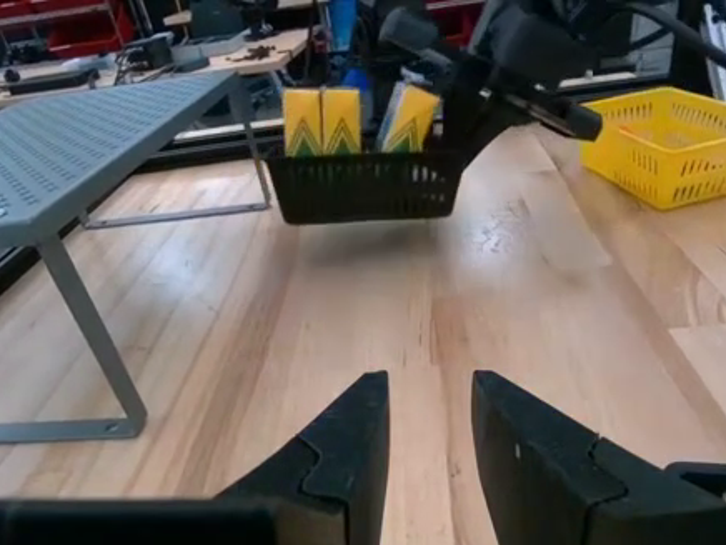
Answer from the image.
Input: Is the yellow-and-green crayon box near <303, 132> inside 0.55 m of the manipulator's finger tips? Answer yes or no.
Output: yes
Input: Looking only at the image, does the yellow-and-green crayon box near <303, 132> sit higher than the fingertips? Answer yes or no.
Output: yes
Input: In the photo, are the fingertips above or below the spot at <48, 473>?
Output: above
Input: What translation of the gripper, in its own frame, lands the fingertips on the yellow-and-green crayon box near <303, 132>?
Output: 0.070 m to the left; 0.039 m up; 0.317 m forward
